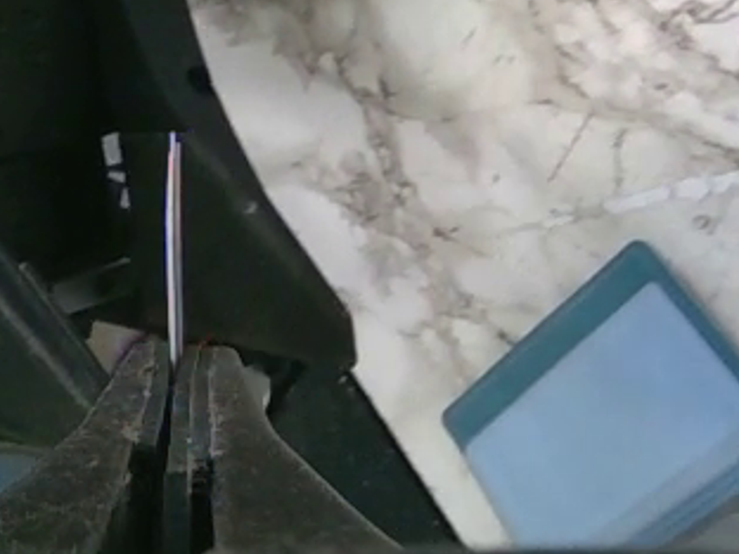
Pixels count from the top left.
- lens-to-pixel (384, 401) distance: 44.7 centimeters
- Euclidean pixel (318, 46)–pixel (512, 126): 15.2 centimeters
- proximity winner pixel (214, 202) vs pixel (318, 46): pixel (214, 202)
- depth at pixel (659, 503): 33.2 centimeters
